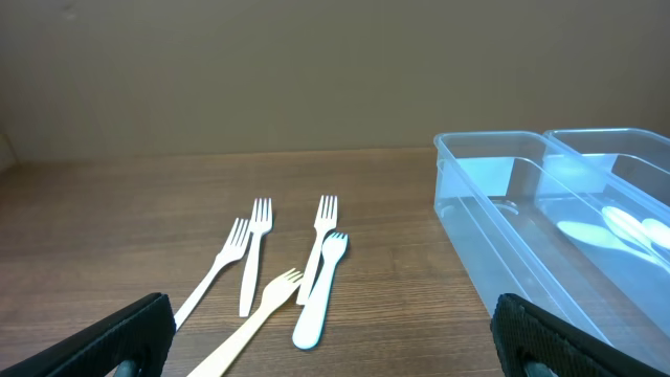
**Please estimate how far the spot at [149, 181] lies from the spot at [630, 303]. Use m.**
0.618 m

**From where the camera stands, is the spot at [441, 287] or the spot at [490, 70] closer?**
the spot at [441, 287]

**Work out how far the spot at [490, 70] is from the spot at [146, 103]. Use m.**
0.579 m

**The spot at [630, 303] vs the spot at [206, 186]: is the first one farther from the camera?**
nope

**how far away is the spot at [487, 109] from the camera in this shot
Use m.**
0.599 m

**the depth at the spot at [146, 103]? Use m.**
0.566 m

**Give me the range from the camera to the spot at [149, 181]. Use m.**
0.532 m

